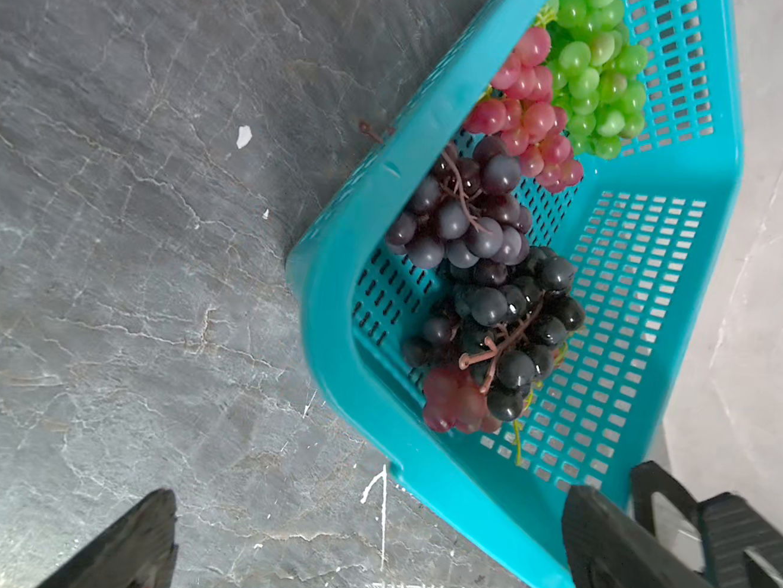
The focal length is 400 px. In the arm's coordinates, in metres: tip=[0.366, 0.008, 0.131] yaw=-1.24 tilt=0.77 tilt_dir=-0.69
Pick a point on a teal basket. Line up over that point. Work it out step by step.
Teal basket: at (637, 224)
Where the gripper would land: (210, 385)
Error right in the picture ~ 0.318 m
Error up in the picture ~ 0.075 m
Picture right, in the arm's axes = (cos(yaw), sin(yaw)) = (cos(-1.24), sin(-1.24)) = (0.325, -0.946)
Picture up, in the arm's axes = (-sin(yaw), cos(yaw)) = (0.946, 0.325)
Move = error right * picture right + error up * picture up = 0.318 * (0.325, -0.946) + 0.075 * (0.946, 0.325) = (0.174, -0.276) m
Goal = tip + move = (0.366, 0.008) + (0.174, -0.276) = (0.540, -0.268) m
Distance to move = sqrt(0.174**2 + (-0.276)**2) = 0.326 m
Lined up before moving (within 0.02 m)? 0.326 >= 0.02, so no
